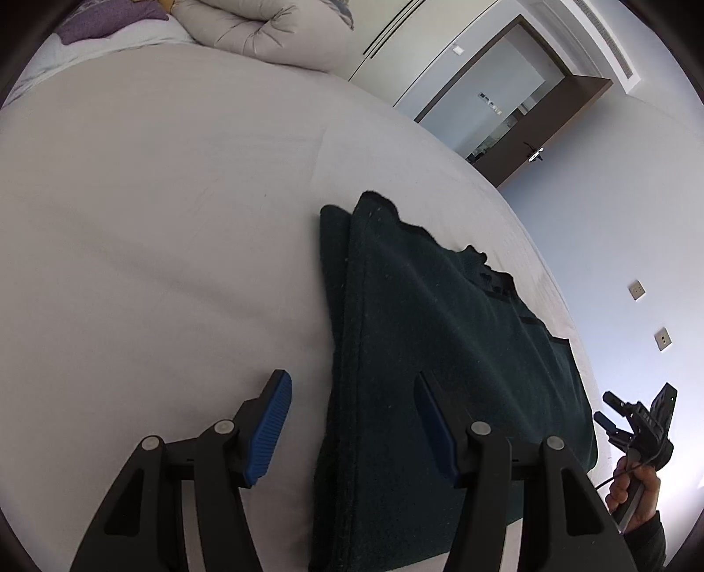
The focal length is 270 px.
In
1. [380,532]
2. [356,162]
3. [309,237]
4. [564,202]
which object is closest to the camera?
[380,532]

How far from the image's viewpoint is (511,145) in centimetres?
196.9

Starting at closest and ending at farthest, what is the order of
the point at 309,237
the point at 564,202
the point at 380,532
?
the point at 380,532 → the point at 309,237 → the point at 564,202

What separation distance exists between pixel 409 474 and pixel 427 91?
327.0cm

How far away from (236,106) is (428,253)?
29.8 centimetres

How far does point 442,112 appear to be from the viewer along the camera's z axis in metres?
2.593

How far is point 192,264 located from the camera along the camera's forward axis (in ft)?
0.408

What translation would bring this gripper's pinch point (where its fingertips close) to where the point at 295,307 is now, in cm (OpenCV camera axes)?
(-3.1, -3.4, 1.8)

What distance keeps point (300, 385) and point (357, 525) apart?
0.071m

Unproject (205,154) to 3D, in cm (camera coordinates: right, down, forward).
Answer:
(-12.0, -12.4, 17.3)

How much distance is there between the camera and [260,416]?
80 millimetres

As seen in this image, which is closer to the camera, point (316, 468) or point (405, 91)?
point (316, 468)

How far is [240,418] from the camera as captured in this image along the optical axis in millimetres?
79

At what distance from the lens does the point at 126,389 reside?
0.077 metres

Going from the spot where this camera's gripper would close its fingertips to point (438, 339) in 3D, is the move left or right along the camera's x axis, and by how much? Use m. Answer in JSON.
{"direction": "right", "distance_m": 0.054}

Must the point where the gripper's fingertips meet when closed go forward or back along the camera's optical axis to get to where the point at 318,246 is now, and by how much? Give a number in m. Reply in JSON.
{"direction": "forward", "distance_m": 0.056}

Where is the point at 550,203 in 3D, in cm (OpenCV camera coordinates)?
(156.3, -80.9, 159.9)

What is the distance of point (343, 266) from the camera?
0.564ft

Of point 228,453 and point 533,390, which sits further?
point 533,390

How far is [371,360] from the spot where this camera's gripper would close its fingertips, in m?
0.013

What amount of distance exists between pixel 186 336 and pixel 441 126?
376.4 centimetres

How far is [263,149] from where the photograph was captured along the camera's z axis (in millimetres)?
220

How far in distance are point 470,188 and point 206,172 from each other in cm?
76.0

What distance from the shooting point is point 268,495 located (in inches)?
3.46

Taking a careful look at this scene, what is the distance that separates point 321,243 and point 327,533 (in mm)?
170

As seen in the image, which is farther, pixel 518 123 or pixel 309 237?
pixel 518 123

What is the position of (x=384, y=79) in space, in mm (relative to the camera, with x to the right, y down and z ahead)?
(291, -2038, 1791)
